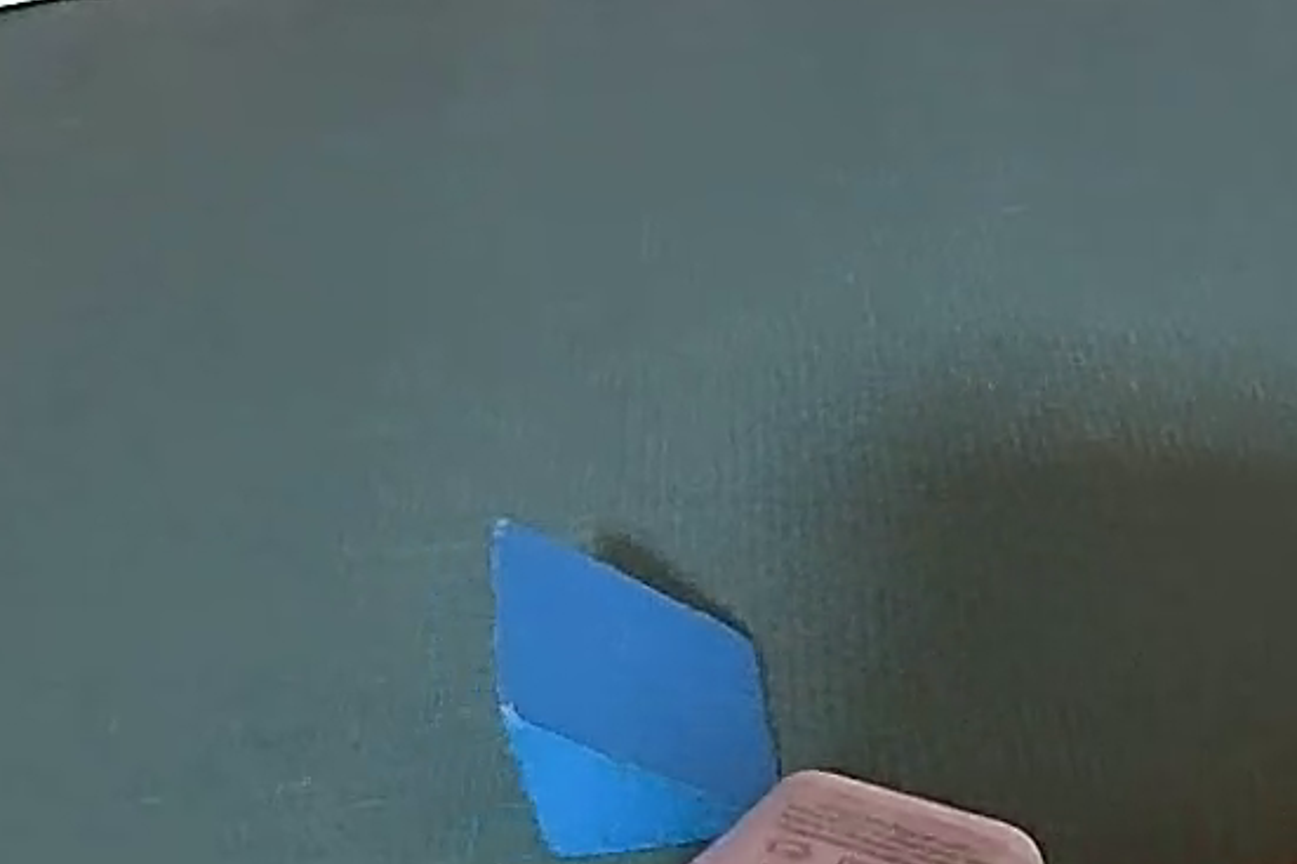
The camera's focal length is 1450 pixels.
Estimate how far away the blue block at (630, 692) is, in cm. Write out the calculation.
Real size ≈ 3.2 cm
Endpoints: (613, 569), (653, 846)
Apparent size = √((653 − 613)² + (846 − 569)²) = 280 px
Distance from the camera = focal length × real size / apparent size = 1450 × 3.2 / 280 = 16.6 cm
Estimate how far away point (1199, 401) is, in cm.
21.8
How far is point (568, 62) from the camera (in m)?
0.304
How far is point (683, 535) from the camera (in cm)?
19.9
